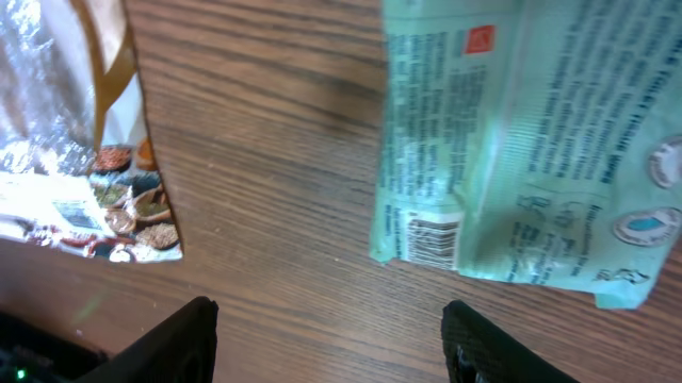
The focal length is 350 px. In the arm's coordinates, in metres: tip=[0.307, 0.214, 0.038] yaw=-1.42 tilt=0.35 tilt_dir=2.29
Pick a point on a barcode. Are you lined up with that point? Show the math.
Barcode: pixel (432, 235)
Spot straight below the gripper: (373, 216)
Error right in the picture: about 0.021 m
Error up in the picture: about 0.017 m, after correcting for the viewing angle (in raw pixels, the point is below the landing spot)
Picture right, in the arm's axes = (cos(yaw), sin(yaw)) = (cos(-1.42), sin(-1.42)) = (0.150, -0.989)
Picture up, in the arm's axes = (-sin(yaw), cos(yaw)) = (0.989, 0.150)
Move = error right * picture right + error up * picture up = 0.021 * (0.150, -0.989) + 0.017 * (0.989, 0.150) = (0.020, -0.018) m
Target = tip + move = (0.307, 0.214) + (0.020, -0.018) = (0.327, 0.196) m
Length of the move = sqrt(0.020^2 + (-0.018)^2) = 0.027 m
Lined up (within 0.02 m)? 0.027 >= 0.02, so no
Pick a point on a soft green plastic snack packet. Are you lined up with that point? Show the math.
Soft green plastic snack packet: pixel (529, 197)
Spot straight below the gripper: (373, 216)
Error right in the picture: about 0.041 m
Error up in the picture: about 0.034 m
Picture right, in the arm's axes = (cos(yaw), sin(yaw)) = (cos(-1.42), sin(-1.42)) = (0.150, -0.989)
Picture up, in the arm's axes = (-sin(yaw), cos(yaw)) = (0.989, 0.150)
Move = error right * picture right + error up * picture up = 0.041 * (0.150, -0.989) + 0.034 * (0.989, 0.150) = (0.040, -0.035) m
Target = tip + move = (0.307, 0.214) + (0.040, -0.035) = (0.347, 0.179) m
Length of the move = sqrt(0.040^2 + (-0.035)^2) = 0.053 m
Lined up (within 0.02 m)? 0.053 >= 0.02, so no
